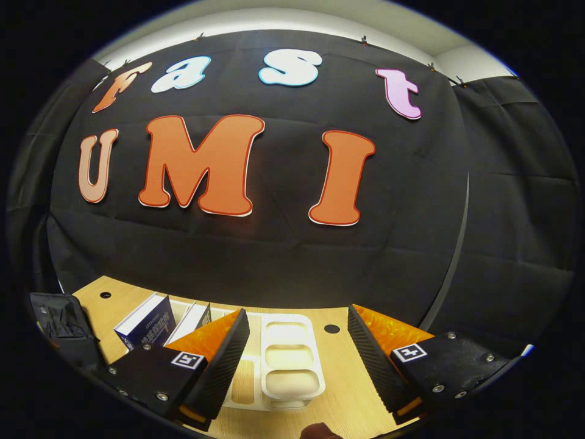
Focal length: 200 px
Q1. How far away from the viewer does the spot at (185, 340) sit? Answer in cm.
A1. 8.1

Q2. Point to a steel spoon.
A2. not in view

Q3. Point to the blue book.
A3. (145, 320)

Q4. How far apart, point to point, are the spot at (365, 266) and the spot at (177, 234)? Answer in cm.
A4. 62.8

